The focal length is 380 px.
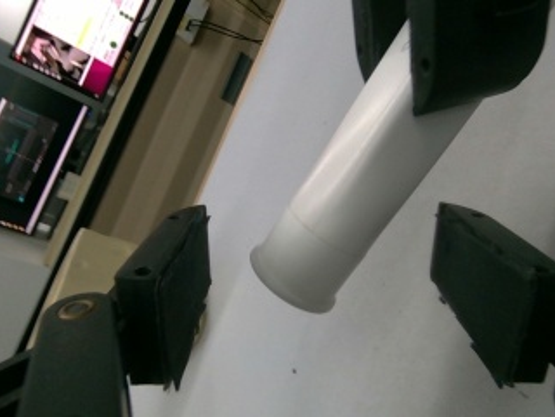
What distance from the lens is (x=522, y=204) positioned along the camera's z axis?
129 millimetres

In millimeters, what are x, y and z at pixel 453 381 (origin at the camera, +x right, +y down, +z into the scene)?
(60, 59, 126)

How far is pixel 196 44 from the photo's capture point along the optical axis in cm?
142.1

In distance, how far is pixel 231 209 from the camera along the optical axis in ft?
1.171

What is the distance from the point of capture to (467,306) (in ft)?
0.278

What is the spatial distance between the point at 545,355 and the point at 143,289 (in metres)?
0.074

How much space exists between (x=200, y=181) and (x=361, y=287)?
53.98 inches

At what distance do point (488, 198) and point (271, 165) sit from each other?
198 mm

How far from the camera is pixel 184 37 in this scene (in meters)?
1.383

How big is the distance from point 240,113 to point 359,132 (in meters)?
0.379

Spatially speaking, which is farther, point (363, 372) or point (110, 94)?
point (110, 94)

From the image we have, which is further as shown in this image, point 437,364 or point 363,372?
point 363,372

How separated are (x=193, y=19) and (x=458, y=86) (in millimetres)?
1511

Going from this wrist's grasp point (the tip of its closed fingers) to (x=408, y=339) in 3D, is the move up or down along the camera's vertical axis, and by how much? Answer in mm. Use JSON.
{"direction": "down", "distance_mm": 44}

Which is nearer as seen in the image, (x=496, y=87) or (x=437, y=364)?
(x=496, y=87)

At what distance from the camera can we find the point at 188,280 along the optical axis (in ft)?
0.278

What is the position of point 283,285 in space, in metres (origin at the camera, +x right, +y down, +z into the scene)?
(0.002, 0.019, 0.093)

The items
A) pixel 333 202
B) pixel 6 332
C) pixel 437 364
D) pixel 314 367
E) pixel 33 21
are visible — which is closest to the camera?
pixel 333 202

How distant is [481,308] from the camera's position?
0.079 meters

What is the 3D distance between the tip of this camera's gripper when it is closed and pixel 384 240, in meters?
0.076

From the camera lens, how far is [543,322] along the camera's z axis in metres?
0.065

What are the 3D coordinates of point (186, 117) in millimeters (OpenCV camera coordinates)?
(-347, -348, 1440)

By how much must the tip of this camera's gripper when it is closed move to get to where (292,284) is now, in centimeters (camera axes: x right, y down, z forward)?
(-0.7, 1.1, -2.0)

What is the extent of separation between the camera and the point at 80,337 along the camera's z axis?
0.193 ft

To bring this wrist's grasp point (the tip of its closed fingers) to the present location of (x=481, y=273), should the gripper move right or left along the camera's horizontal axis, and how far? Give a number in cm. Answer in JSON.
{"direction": "right", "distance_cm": 3.2}

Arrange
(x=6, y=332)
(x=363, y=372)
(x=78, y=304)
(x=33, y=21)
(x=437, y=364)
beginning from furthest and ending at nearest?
1. (x=33, y=21)
2. (x=6, y=332)
3. (x=363, y=372)
4. (x=437, y=364)
5. (x=78, y=304)

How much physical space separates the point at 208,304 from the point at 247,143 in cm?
16.7
